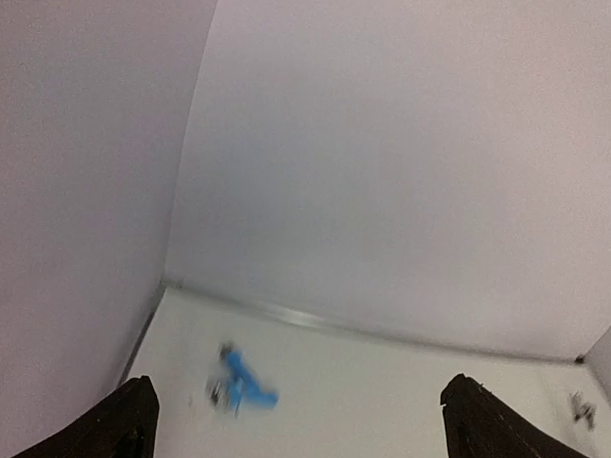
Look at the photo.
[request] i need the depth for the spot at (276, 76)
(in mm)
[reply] Somewhere near 442 millimetres.
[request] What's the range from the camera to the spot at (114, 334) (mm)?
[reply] The camera is 374 millimetres from the spot at (114, 334).
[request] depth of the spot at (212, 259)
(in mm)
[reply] 590 millimetres or so.
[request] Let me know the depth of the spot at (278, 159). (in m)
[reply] The depth is 0.502 metres.
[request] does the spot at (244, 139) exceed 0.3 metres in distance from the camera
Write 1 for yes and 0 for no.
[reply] 1
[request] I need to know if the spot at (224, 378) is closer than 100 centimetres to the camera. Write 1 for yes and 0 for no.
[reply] 1
